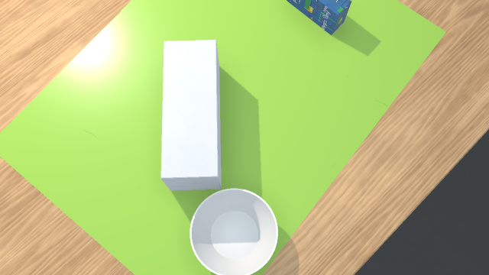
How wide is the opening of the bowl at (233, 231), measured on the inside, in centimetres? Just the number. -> 10.3
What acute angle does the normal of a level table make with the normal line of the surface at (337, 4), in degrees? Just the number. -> 0
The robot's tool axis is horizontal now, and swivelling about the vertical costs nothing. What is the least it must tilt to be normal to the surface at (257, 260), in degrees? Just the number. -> 33
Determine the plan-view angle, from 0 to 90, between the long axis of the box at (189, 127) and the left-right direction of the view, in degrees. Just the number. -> 88
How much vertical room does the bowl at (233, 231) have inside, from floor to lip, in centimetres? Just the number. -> 3.2
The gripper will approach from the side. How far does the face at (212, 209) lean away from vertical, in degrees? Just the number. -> 36
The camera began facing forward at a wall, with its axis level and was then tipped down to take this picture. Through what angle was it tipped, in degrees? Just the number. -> 73
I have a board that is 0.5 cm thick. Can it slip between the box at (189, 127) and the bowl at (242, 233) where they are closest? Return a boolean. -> True
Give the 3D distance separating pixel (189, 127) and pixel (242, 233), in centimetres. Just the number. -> 15.4
